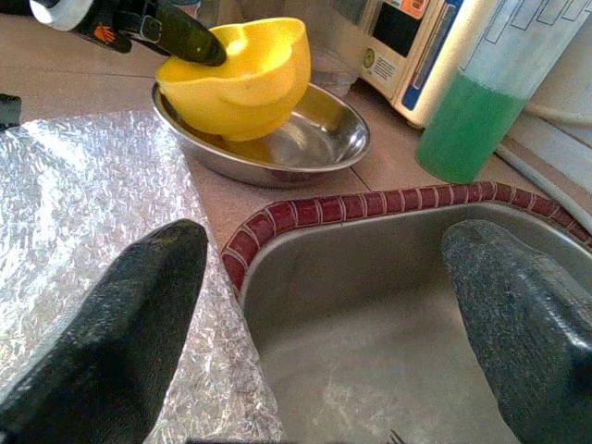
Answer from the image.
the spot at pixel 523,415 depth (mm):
68
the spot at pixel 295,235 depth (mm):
245
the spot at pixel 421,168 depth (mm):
331
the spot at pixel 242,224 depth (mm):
220
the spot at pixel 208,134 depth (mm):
261
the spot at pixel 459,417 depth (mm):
323
